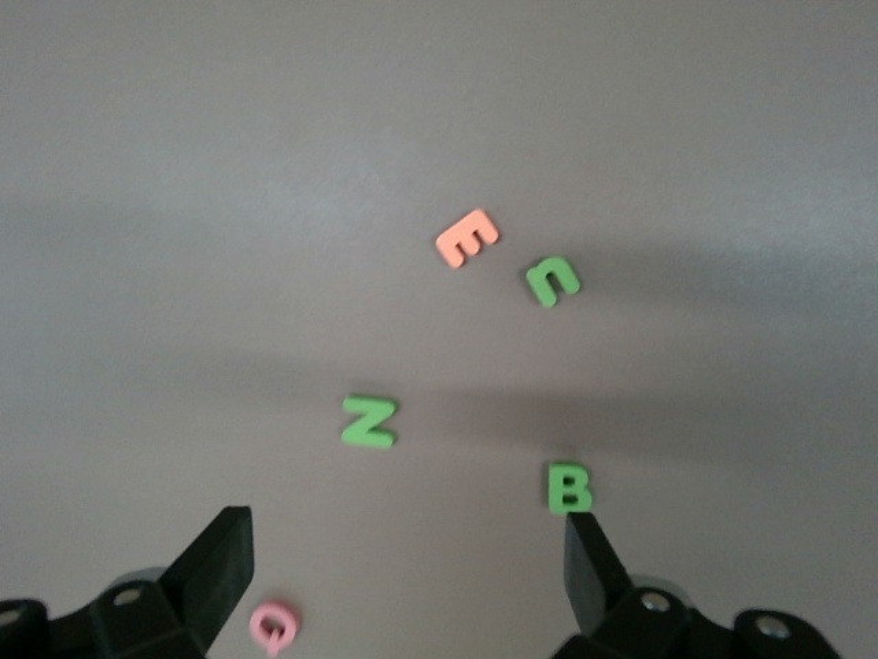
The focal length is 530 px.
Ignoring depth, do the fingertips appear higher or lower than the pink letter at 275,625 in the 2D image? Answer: higher
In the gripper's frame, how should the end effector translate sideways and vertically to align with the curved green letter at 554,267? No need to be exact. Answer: right by 7 cm and up by 9 cm
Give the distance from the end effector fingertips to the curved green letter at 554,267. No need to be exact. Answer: 18 cm
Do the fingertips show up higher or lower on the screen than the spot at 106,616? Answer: higher
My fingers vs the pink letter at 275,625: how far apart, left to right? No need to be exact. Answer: left by 11 cm
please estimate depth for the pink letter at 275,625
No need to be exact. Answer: 36 cm
